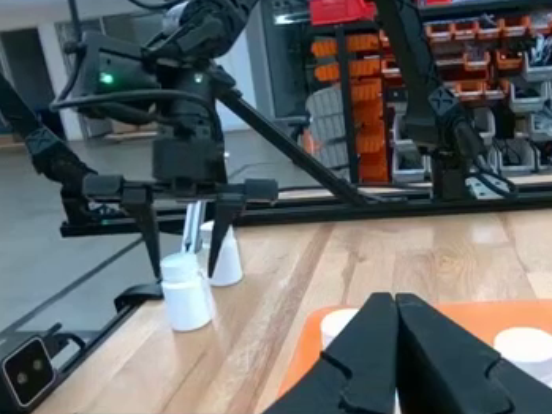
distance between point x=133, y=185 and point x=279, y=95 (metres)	3.979
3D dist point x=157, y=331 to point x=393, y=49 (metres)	0.456
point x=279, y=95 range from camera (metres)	4.375
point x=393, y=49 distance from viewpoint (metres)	0.673
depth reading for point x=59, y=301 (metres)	2.656
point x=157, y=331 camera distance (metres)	0.525
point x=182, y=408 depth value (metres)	0.398
